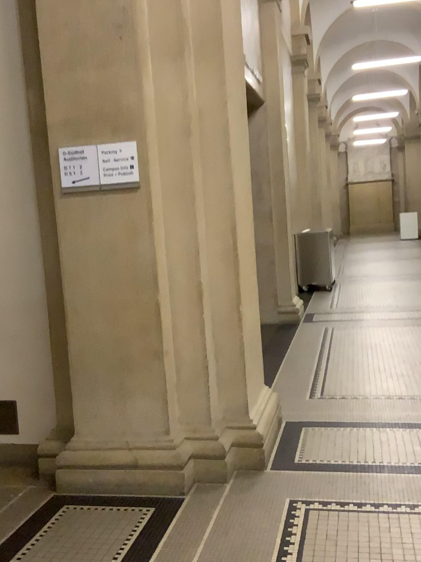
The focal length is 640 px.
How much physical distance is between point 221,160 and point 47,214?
1.04 meters

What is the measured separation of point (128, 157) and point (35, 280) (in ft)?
3.36

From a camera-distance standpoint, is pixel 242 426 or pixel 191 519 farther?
pixel 242 426

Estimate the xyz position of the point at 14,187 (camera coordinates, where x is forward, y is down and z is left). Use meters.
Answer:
(3.74, -0.55, 1.15)

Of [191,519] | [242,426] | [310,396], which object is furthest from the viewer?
[310,396]

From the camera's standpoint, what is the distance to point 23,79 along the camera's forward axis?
364 centimetres

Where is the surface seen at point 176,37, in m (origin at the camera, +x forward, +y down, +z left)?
(3.30, -1.26, 0.18)

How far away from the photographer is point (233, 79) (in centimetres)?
347

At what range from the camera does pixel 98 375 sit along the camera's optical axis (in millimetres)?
3416

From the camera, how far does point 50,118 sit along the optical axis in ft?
10.9

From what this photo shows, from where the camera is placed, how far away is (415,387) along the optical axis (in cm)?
469

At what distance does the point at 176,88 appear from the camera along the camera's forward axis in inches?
131

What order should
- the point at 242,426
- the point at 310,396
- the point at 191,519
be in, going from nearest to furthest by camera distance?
the point at 191,519, the point at 242,426, the point at 310,396

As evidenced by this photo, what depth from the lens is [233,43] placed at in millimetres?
3458

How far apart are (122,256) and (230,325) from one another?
0.76 meters

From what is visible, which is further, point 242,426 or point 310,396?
point 310,396

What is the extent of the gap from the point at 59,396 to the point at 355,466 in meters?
1.72

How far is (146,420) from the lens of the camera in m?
3.44

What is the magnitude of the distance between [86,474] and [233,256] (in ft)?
4.62

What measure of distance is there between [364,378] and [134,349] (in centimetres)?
231

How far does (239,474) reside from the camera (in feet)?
11.3

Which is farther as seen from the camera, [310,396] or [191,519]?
[310,396]

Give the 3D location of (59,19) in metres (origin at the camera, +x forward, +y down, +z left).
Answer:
(3.24, -1.33, 0.77)
